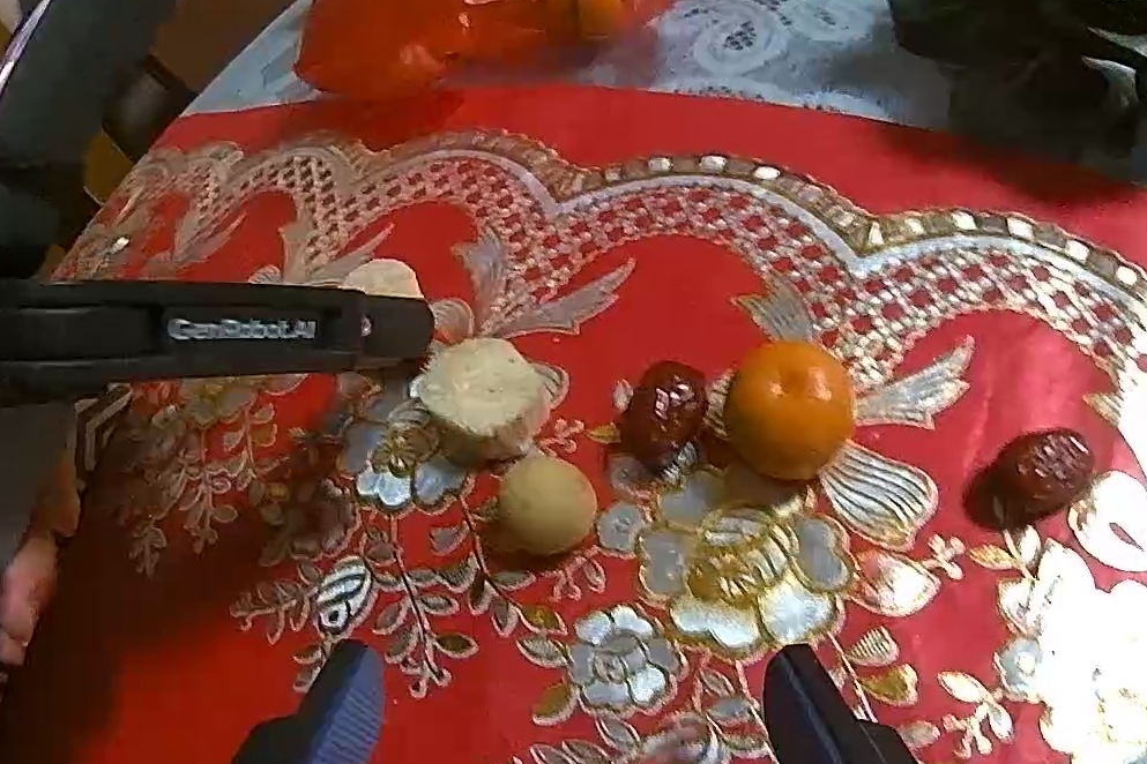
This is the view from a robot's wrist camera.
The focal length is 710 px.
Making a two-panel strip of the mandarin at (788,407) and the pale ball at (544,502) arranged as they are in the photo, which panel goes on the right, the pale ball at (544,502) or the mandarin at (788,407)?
the mandarin
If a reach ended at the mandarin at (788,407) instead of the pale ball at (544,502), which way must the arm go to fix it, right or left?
left
